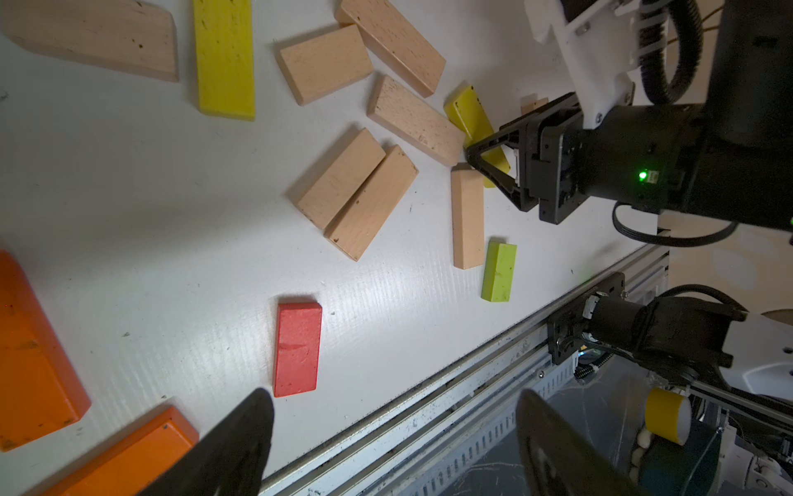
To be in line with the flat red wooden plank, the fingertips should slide 6.8 centimeters to the left.
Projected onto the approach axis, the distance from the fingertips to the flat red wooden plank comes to 8.2 centimeters.
